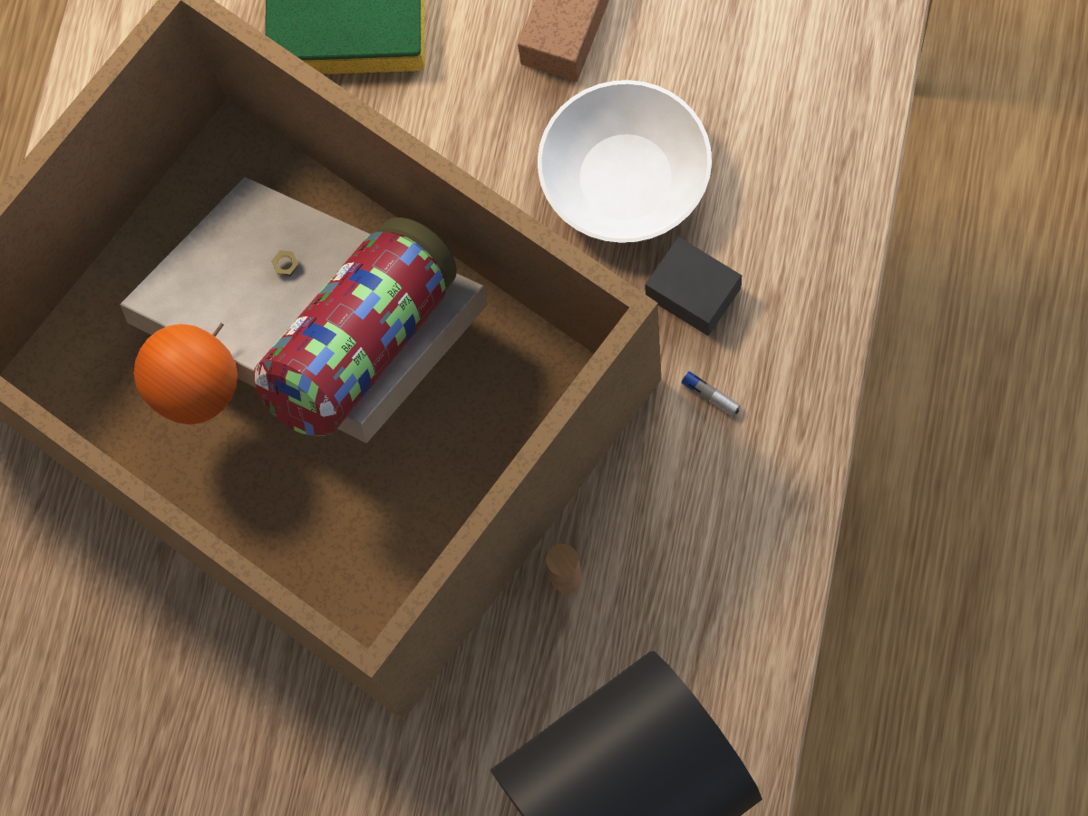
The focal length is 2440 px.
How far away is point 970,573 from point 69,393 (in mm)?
980

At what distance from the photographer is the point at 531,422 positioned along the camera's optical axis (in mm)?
1717

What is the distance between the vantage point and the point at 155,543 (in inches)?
67.39

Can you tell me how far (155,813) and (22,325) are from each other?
0.36m

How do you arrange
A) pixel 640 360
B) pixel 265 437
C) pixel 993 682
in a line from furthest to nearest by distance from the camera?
pixel 993 682 > pixel 265 437 > pixel 640 360

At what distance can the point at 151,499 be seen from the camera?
60.78 inches

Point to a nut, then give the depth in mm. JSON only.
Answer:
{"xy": [285, 255], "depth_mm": 1689}

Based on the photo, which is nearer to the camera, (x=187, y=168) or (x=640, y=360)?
(x=640, y=360)

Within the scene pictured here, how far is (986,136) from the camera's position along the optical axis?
247.4 cm

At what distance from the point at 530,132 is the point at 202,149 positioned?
0.24 meters

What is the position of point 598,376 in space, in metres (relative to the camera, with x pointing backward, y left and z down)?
(-1.549, -0.035, -0.020)

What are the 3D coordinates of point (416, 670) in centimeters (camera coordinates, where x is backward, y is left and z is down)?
(-160.4, 8.4, 17.3)

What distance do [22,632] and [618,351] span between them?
18.81 inches

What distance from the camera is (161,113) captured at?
5.645 ft

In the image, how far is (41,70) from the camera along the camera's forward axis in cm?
255.8

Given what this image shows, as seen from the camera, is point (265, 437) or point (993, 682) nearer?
point (265, 437)

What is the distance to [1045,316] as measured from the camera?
241.7 centimetres

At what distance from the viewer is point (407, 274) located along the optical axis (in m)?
1.60

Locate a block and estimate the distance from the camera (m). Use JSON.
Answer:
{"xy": [694, 286], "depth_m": 1.710}
